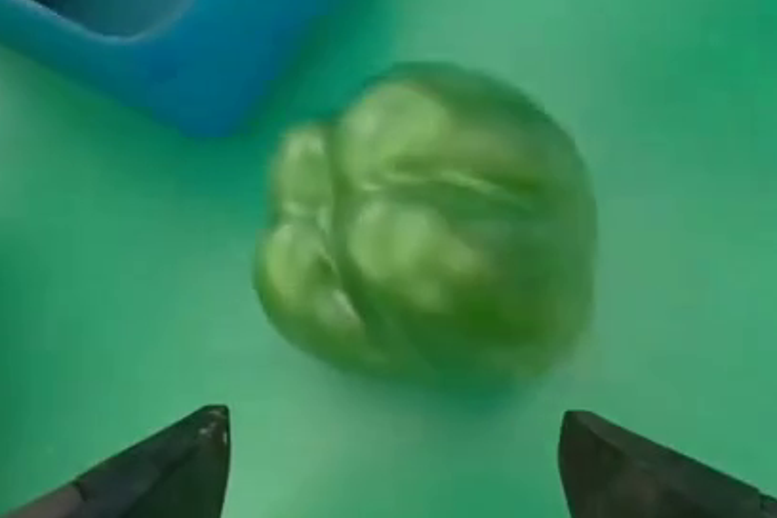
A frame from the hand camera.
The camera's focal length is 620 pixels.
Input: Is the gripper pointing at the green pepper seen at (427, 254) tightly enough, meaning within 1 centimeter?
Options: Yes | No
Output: No
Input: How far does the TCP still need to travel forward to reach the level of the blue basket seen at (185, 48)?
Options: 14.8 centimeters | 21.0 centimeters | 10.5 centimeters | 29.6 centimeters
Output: 10.5 centimeters
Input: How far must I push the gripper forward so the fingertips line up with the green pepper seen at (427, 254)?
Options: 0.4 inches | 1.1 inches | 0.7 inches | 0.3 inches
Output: 1.1 inches
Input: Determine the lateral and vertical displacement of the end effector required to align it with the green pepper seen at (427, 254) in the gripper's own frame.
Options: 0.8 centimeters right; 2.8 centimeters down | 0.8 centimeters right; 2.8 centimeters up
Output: 0.8 centimeters right; 2.8 centimeters up
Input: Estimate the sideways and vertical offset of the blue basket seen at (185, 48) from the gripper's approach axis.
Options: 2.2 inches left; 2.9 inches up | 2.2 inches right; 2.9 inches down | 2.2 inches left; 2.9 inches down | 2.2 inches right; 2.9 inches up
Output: 2.2 inches left; 2.9 inches up
